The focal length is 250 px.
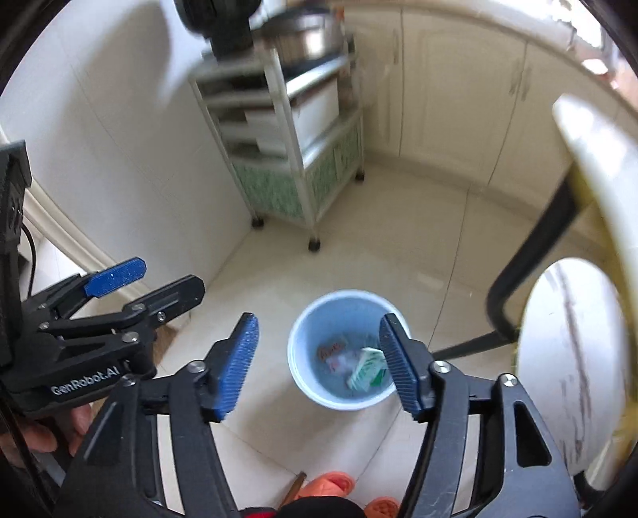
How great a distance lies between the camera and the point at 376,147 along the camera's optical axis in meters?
1.059

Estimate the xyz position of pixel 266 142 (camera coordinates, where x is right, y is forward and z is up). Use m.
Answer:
(-0.138, 0.637, 0.323)

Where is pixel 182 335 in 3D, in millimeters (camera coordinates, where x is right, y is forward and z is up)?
(-524, 829, -310)

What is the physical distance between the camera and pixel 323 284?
0.860 metres

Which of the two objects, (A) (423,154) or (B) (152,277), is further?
(A) (423,154)

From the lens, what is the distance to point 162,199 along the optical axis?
2.065ft

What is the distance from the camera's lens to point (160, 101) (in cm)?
47.4

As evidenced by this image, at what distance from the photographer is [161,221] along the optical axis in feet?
2.146

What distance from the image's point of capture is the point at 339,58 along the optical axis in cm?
57.7

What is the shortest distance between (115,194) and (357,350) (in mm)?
790

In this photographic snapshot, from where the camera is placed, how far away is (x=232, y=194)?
0.879 m

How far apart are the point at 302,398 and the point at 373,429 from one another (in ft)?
0.778

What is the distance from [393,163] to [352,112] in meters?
0.374

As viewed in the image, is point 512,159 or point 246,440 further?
point 512,159

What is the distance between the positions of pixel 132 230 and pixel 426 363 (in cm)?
76.3

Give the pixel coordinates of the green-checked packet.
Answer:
(367, 369)

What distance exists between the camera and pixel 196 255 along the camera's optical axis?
0.832m
